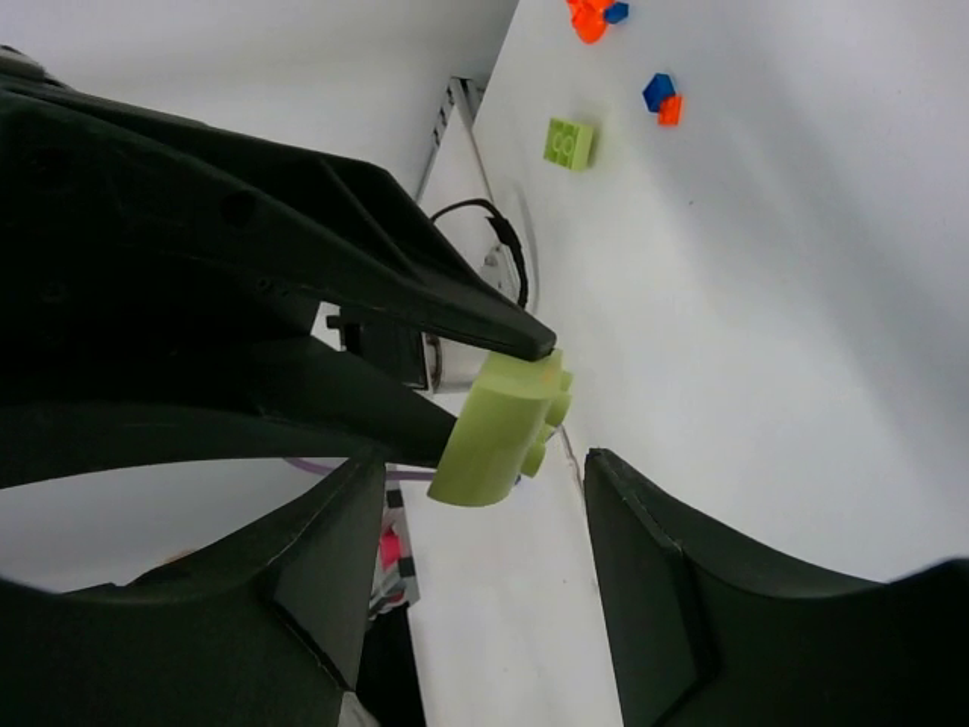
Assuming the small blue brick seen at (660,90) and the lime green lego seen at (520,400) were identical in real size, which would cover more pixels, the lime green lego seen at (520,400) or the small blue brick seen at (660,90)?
the lime green lego
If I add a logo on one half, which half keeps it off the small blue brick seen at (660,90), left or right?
left
